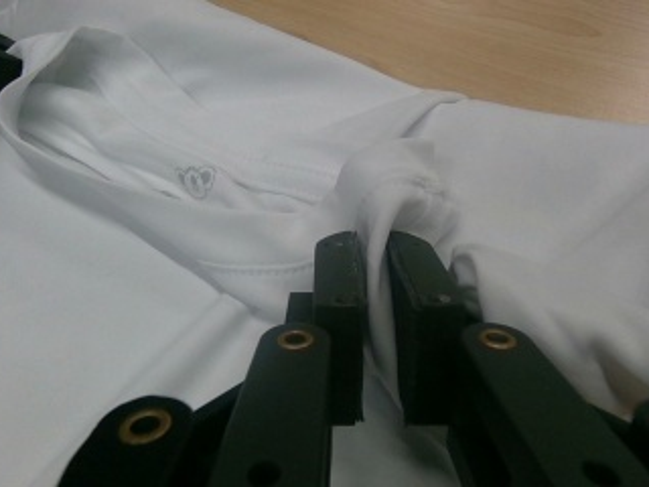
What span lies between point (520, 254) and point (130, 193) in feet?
0.345

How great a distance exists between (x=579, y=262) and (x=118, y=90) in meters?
0.162

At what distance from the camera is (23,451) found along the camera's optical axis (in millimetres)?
104

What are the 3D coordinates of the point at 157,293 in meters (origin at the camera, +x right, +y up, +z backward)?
(-0.041, -0.012, -0.108)

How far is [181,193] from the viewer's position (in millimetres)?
130

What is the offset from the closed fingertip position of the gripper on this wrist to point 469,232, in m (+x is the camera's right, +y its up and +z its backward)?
(0.026, 0.009, -0.001)

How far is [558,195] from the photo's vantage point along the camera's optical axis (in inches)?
4.46

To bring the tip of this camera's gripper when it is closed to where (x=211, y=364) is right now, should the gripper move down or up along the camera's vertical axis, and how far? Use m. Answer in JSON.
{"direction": "down", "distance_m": 0.020}

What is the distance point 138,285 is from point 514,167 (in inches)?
4.14

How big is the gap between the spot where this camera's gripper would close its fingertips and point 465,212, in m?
0.031

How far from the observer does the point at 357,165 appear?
105 millimetres

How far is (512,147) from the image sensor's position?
0.127 metres

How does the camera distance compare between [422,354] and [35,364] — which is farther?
[35,364]

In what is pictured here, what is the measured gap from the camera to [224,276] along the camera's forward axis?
106 millimetres

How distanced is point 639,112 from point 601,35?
42mm

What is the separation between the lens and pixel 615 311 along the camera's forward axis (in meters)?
0.087

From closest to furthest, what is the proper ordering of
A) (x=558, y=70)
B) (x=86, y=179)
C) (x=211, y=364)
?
(x=211, y=364), (x=86, y=179), (x=558, y=70)

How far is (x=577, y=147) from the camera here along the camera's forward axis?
0.400ft

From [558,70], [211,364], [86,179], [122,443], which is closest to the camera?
[122,443]

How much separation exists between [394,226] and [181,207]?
5.8 centimetres

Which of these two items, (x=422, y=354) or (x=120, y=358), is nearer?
(x=422, y=354)

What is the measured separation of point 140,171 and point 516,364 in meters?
0.121

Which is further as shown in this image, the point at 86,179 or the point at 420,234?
the point at 86,179

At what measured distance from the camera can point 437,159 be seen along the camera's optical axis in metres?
0.128

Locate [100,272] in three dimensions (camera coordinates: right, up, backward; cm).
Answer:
(-5.8, -0.8, -11.5)

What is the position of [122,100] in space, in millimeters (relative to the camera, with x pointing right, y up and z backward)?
(-74, 52, -162)

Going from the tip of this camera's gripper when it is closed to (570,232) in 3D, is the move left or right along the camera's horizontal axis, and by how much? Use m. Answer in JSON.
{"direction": "right", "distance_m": 0.049}
